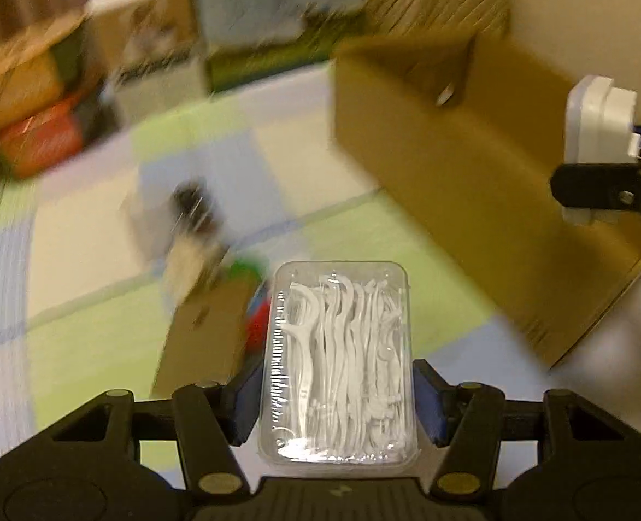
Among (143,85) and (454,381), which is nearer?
(454,381)

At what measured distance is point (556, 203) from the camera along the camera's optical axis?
21.6 cm

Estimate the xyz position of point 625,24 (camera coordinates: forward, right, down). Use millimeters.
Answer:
(563, 626, -499)

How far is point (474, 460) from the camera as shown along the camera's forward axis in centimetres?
6.6

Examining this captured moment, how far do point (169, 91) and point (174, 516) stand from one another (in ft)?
1.843

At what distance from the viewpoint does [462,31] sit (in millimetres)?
418

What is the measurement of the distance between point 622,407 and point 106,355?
439 millimetres

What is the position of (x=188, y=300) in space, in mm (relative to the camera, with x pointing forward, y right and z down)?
(322, -108, 32)

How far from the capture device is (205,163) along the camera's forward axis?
45.3 cm

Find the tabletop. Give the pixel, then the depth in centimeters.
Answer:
(76,314), 33.0 centimeters

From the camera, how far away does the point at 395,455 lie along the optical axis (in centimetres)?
12.5

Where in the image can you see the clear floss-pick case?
(340, 357)

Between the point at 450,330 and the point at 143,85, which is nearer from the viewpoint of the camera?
the point at 450,330

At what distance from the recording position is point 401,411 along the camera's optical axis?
5.20 inches

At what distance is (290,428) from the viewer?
131mm

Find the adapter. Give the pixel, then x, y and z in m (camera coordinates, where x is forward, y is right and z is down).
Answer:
(601, 124), at (0.120, 0.104, -0.052)

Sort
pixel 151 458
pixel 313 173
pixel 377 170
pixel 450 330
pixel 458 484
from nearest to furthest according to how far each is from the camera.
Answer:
1. pixel 458 484
2. pixel 151 458
3. pixel 450 330
4. pixel 377 170
5. pixel 313 173

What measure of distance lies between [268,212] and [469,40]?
1.072 ft

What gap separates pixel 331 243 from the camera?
37.7cm

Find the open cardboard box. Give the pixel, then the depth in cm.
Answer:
[459, 155], 27.7 cm

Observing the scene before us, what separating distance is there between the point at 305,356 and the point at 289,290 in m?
0.028
